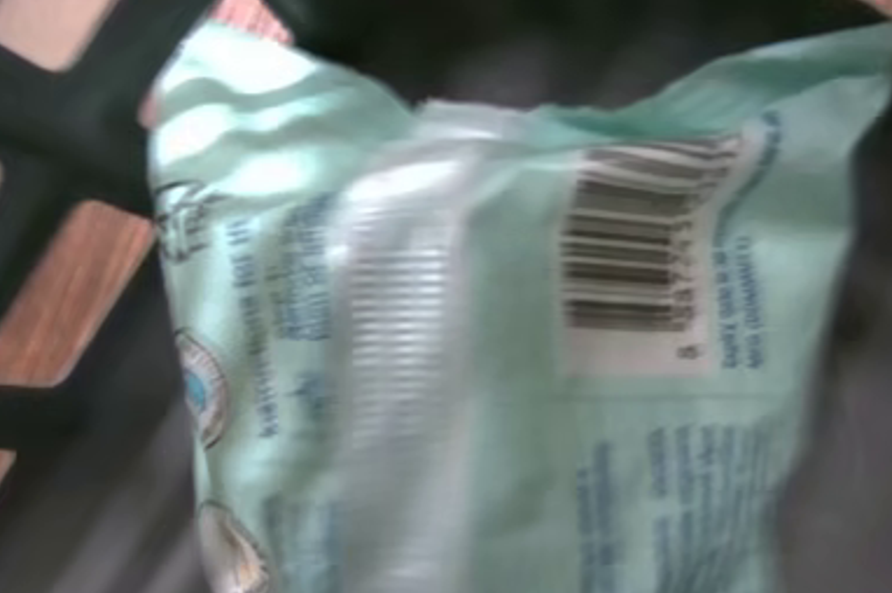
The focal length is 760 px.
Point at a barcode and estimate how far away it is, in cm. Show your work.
Pixel: (645, 185)
Edges: (613, 331), (662, 143)
Apparent size = √((662 - 613)² + (331 - 143)²) = 194 px
True size ≈ 2.1 cm
Depth = focal length · true size / apparent size = 760 · 2.1 / 194 = 8.2 cm
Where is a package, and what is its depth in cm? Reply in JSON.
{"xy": [498, 295], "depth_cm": 7.7}
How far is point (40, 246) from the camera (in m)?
0.08
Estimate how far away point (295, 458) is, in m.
0.08
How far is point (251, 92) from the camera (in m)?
0.09
